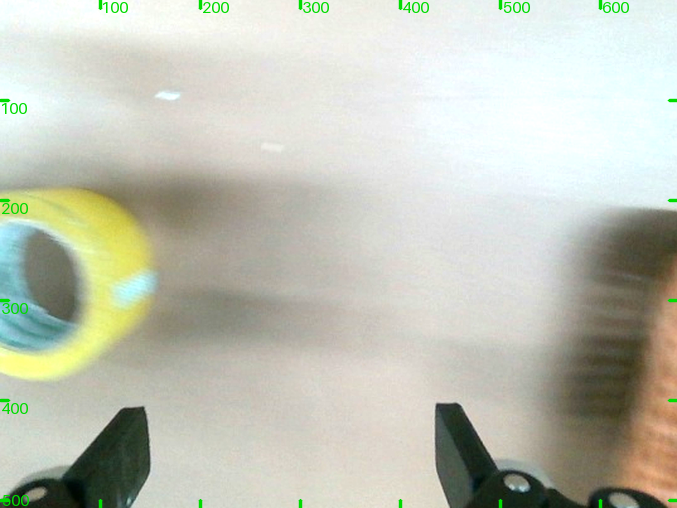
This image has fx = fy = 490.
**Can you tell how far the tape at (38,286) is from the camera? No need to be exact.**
296 mm.

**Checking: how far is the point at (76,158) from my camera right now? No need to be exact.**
288 mm.

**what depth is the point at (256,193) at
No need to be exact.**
284 mm.

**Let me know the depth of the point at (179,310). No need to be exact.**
300 mm.

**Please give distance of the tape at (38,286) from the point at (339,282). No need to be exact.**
187 mm.

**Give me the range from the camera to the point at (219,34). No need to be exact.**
269 mm.

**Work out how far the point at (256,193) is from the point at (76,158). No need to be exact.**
113 mm.

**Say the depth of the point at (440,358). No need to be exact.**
294 mm.

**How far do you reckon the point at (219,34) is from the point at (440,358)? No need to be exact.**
227 mm.

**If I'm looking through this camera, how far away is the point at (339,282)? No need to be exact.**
291 mm.

